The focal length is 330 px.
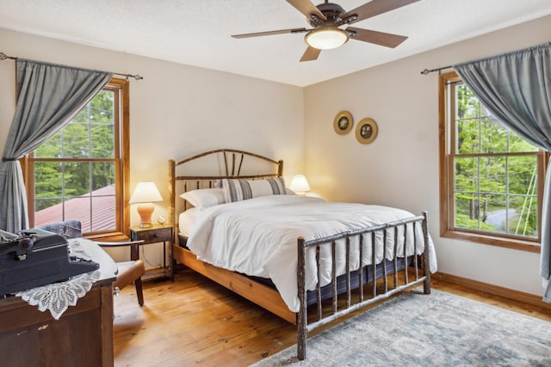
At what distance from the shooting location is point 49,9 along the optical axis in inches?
107

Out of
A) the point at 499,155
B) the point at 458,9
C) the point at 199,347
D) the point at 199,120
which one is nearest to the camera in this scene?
the point at 199,347

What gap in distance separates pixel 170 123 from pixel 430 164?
316 centimetres

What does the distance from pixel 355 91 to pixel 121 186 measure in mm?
3283

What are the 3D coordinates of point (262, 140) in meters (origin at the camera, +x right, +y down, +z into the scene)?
(-0.20, -0.65, 4.96)

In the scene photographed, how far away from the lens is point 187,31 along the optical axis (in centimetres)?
318

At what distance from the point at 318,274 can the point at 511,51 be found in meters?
2.82

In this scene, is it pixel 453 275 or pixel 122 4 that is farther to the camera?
pixel 453 275

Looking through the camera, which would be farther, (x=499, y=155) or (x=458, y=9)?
(x=499, y=155)

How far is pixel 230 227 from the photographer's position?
292cm

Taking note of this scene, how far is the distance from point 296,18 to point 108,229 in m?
2.99

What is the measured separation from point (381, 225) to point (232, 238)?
127cm

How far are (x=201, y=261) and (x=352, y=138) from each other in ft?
8.81

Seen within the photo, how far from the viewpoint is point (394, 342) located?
7.73ft

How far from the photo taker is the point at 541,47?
9.48ft

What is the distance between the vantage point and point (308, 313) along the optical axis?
8.80 feet

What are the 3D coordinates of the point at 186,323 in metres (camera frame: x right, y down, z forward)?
(-0.73, 1.15, 2.70)

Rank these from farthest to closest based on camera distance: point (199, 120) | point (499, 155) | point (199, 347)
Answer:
point (199, 120), point (499, 155), point (199, 347)

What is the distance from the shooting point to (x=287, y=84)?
523 centimetres

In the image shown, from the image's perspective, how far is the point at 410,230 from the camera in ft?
10.1

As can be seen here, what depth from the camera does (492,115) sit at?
3.33m

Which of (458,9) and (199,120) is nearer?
(458,9)

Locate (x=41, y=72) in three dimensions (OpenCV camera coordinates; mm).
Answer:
(-2256, -1072, 3184)
